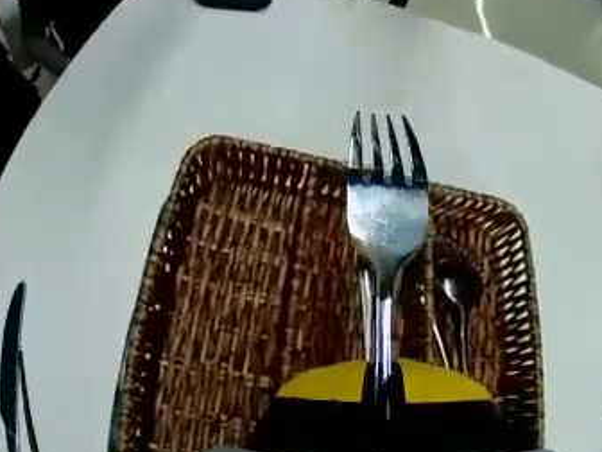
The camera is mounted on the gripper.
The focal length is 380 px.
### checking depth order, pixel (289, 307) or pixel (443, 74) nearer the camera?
Pixel (289, 307).

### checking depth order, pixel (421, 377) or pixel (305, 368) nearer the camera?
Pixel (421, 377).

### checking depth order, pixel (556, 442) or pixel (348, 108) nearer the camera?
Pixel (556, 442).

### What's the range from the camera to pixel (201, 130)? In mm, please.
About 313 millimetres.

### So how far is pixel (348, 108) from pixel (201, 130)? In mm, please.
About 139 millimetres.

